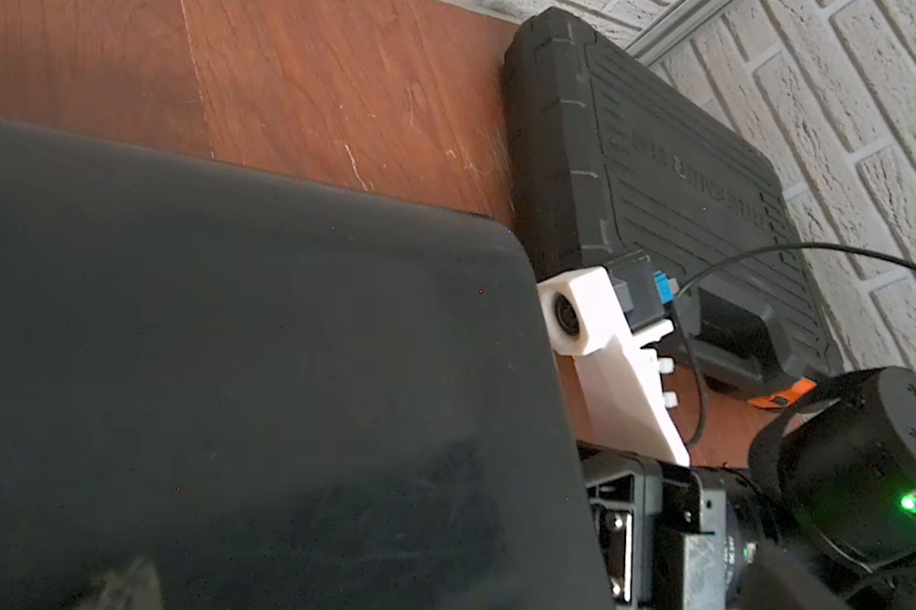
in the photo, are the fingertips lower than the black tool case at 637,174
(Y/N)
Y.
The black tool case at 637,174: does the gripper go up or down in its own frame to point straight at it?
Move the gripper down.
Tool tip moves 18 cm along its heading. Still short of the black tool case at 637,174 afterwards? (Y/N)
Y
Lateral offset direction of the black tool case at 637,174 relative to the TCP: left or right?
That's right.
